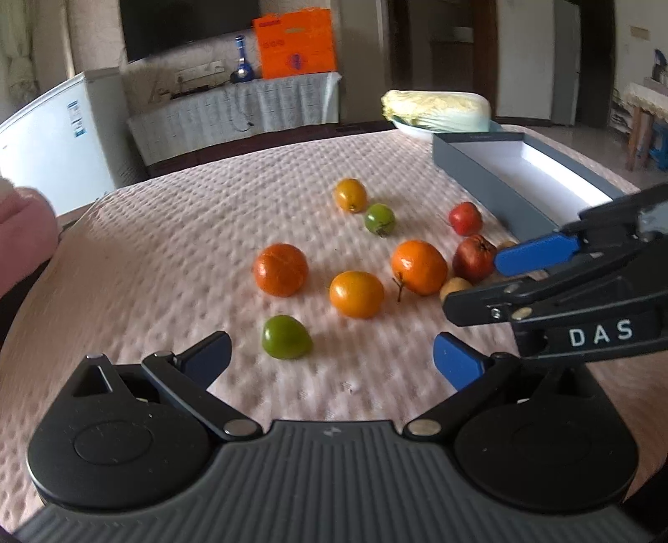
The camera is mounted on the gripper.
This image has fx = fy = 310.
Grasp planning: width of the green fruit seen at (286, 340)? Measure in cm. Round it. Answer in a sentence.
The breadth of the green fruit seen at (286, 340) is about 3 centimetres.
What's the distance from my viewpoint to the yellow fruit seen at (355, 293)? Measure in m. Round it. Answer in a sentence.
In this image, the depth of the yellow fruit seen at (355, 293) is roughly 0.19 metres.
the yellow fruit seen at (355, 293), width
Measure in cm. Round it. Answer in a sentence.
The breadth of the yellow fruit seen at (355, 293) is about 4 centimetres.
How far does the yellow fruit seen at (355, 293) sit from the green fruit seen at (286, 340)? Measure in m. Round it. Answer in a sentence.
Measured point to point, the green fruit seen at (286, 340) and the yellow fruit seen at (355, 293) are 0.05 metres apart.
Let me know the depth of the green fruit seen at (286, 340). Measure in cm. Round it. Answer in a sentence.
Seen from the camera, the green fruit seen at (286, 340) lies at a depth of 17 centimetres.
